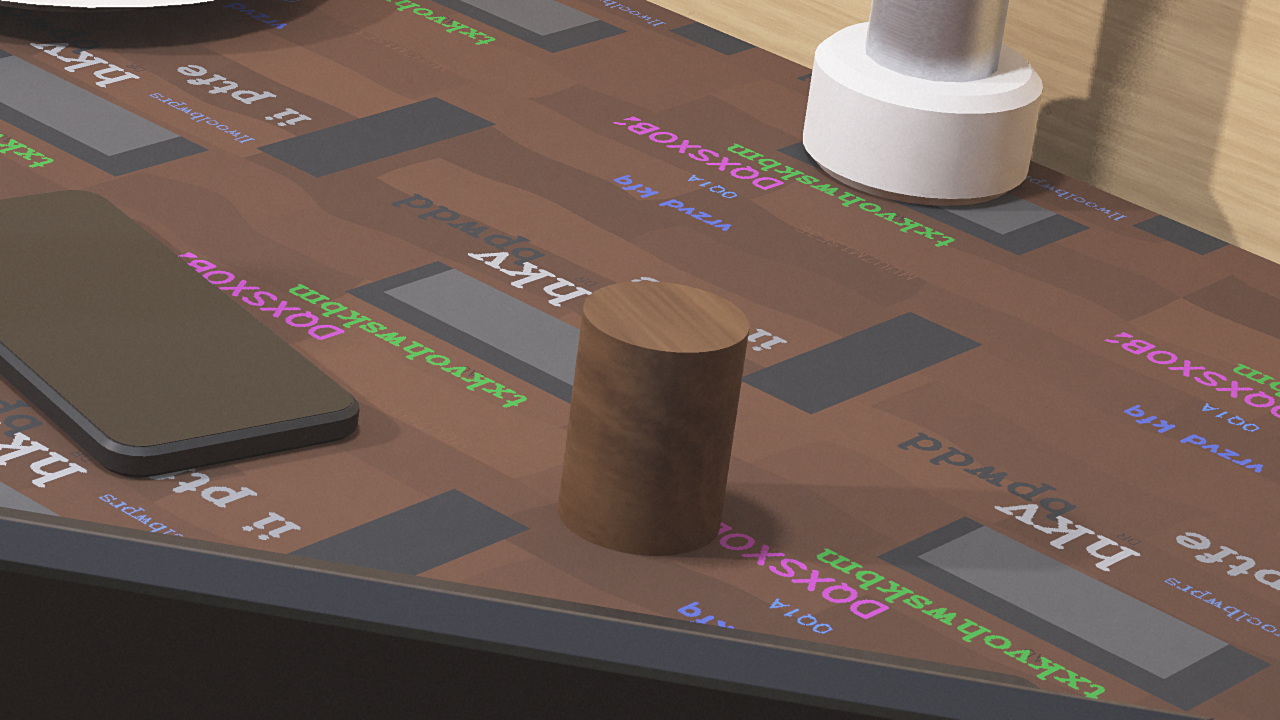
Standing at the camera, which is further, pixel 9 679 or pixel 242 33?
pixel 242 33

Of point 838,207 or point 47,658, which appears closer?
point 47,658

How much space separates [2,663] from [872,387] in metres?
0.539

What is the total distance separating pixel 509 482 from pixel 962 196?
9.60 inches

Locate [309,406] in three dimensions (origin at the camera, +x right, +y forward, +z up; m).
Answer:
(-0.082, 0.991, -0.011)

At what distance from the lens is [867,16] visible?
129.2 centimetres

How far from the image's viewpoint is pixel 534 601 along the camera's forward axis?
35.68 inches

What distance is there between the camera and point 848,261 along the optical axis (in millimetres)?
1136

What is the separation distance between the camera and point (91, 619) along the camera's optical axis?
1.740 feet

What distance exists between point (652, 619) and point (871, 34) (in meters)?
0.327

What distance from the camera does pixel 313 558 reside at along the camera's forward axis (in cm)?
93.7

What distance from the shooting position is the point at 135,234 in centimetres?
107.2

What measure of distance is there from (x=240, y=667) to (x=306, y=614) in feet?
0.060

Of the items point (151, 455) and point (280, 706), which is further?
point (151, 455)

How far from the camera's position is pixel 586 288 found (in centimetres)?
109.7

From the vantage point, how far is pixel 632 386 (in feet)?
3.089

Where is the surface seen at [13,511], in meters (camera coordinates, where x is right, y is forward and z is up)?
(-0.143, 0.915, -0.035)
